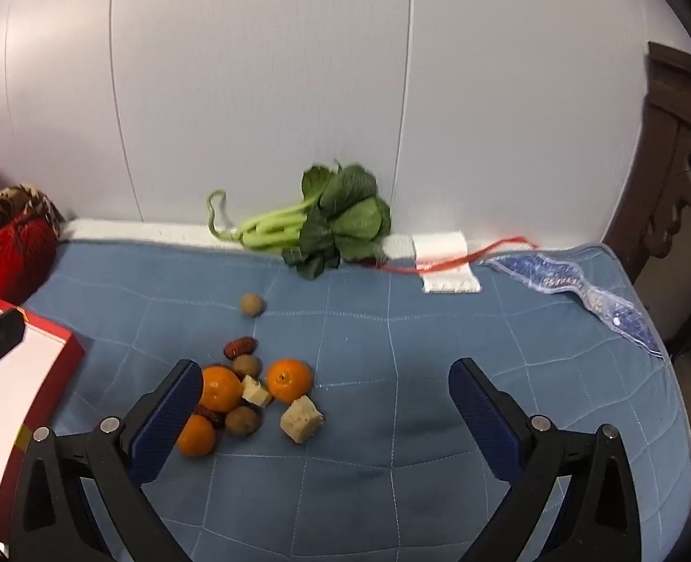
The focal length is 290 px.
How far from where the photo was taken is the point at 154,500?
5.29 inches

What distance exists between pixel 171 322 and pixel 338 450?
206 millimetres

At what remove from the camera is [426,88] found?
0.27m

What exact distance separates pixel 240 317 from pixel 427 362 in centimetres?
18.4

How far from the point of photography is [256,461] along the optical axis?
175 millimetres

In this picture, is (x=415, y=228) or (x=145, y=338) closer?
(x=145, y=338)

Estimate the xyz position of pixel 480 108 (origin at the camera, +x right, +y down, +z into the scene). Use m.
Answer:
(0.162, -0.199, 0.272)

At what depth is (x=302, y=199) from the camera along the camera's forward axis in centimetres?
36.7

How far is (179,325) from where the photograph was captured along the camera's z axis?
0.852ft

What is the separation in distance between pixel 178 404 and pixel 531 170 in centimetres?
42.8

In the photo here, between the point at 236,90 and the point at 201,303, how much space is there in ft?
0.82

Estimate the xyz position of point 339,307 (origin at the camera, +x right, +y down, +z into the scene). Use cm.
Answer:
(-0.6, 2.7, 29.3)

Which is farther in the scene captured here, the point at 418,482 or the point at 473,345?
the point at 473,345

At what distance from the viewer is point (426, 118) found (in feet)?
0.95

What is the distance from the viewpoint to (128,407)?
0.19 metres

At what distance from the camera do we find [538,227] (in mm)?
364

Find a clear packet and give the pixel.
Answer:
(591, 292)

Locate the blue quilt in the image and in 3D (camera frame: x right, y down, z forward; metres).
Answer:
(434, 344), at (0.084, 0.059, 0.260)
